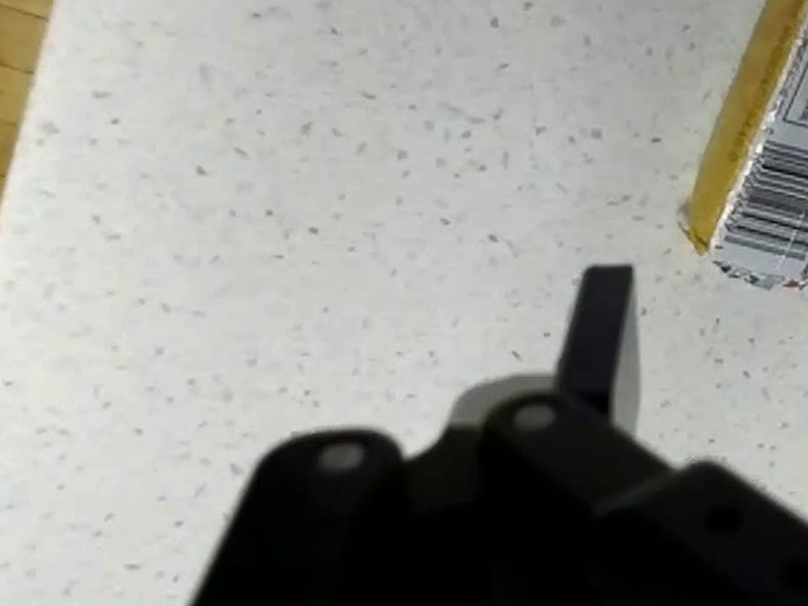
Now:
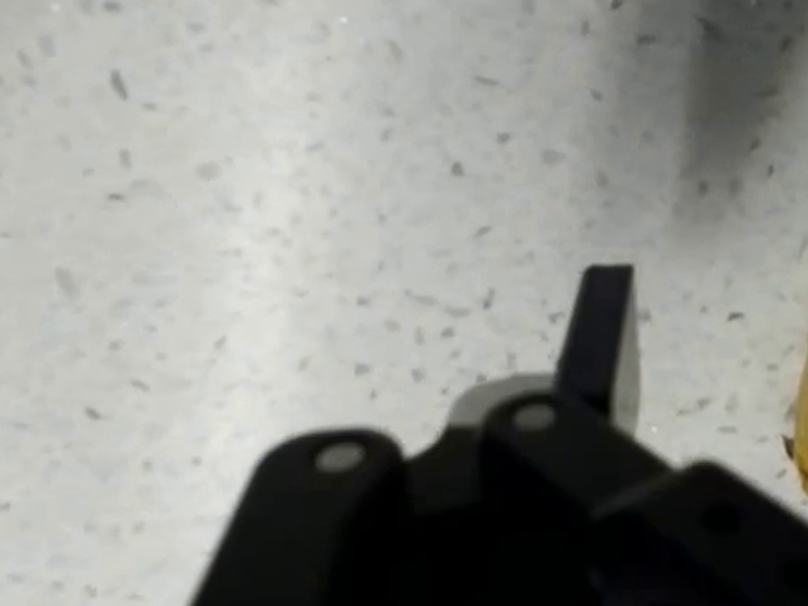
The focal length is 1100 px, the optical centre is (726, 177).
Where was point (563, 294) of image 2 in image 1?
[547, 119]
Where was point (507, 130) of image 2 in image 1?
[531, 0]
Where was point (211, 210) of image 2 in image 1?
[322, 32]
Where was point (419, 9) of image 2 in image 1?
out of view
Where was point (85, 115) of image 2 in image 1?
out of view
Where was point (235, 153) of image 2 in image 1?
out of view
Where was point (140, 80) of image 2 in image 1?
out of view
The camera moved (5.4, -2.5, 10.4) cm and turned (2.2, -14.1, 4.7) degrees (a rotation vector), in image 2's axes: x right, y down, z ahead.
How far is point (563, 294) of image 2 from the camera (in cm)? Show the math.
Same point in image 1: (547, 119)
Lens distortion: small
Without the rotation = (547, 119) rotated by (-2.2, 14.1, -4.7) degrees = (817, 165)
Disparity in x = 817 - 563 = 254 px
Pixels from centre = 817 - 726 = 91 px
Depth = (focal length · move right - pixels from centre · move ahead) / disparity = (1100 · 5.4 - 91 · 10.4) / 254 = (5940 - 946.4) / 254 = 4993.6 / 254 = 19.7 cm
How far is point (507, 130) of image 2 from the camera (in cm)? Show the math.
Same point in image 1: (531, 0)
Lens distortion: small
Without the rotation = (531, 0) rotated by (-2.2, 14.1, -4.7) degrees = (792, 51)
Disparity in x = 792 - 507 = 285 px
Pixels from centre = 792 - 726 = 66 px
Depth = (focal length · move right - pixels from centre · move ahead) / disparity = (1100 · 5.4 - 66 · 10.4) / 285 = (5940 - 686.4) / 285 = 5253.6 / 285 = 18.4 cm
